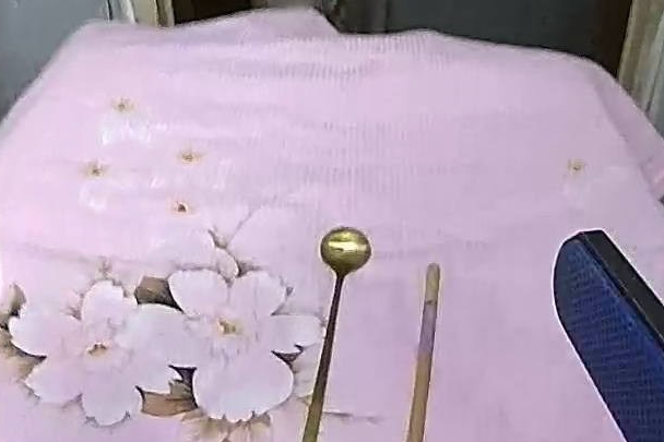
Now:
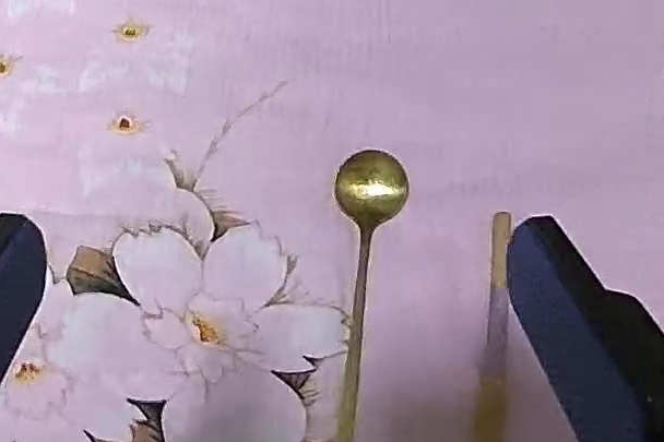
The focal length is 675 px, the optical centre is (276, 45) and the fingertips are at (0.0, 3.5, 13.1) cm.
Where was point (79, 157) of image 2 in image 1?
[147, 226]
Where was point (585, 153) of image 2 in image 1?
[498, 233]
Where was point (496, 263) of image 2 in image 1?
[430, 294]
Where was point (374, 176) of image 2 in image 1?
[346, 241]
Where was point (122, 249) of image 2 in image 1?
[175, 278]
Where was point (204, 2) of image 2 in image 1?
[240, 140]
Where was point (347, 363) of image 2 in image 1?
[323, 349]
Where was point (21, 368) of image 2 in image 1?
[92, 347]
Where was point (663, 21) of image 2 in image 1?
[564, 158]
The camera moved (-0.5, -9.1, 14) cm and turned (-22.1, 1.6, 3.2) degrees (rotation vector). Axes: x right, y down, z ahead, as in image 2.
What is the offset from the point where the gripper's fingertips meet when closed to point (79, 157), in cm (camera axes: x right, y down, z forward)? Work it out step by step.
Match in image 1: (147, 226)
Lens distortion: small
Without the rotation = (147, 226) rotated by (22.1, -1.6, -3.2) degrees = (134, -31)
Parallax in y = -31 − 157 = -188 px
Pixels from centre = -31 − 45 = -76 px
Depth = (focal length × move down − pixels from centre × move ahead) / parallax = (675 × (-9.1) − (-76) × 14) / (-188) = (-6142.5 − (-1064)) / (-188) = -5078.5 / (-188) = 27.0 cm
Right of the camera ≈ -8.2 cm
Down from the camera ≈ 4.7 cm
Offset = (right, down, depth) − fingertips = (-8.2, 4.7, 27.0) − (0.0, 3.5, 13.1) = (-8.2, 1.2, 13.9) cm
Between the fingers? no
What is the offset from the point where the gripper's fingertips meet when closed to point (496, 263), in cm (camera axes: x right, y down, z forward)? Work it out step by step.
Match in image 1: (430, 294)
Lens distortion: large, but it has little effect on this depth
Without the rotation = (430, 294) rotated by (22.1, -1.6, -3.2) degrees = (407, 15)
Parallax in y = 15 − 263 = -248 px
Pixels from centre = 15 − 45 = -30 px
Depth = (focal length × move down − pixels from centre × move ahead) / parallax = (675 × (-9.1) − (-30) × 14) / (-248) = (-6142.5 − (-420)) / (-248) = -5722.5 / (-248) = 23.1 cm
Right of the camera ≈ 8.1 cm
Down from the camera ≈ 8.1 cm
Offset = (right, down, depth) − fingertips = (8.1, 8.1, 23.1) − (0.0, 3.5, 13.1) = (8.1, 4.6, 10.0) cm
Between the fingers? no
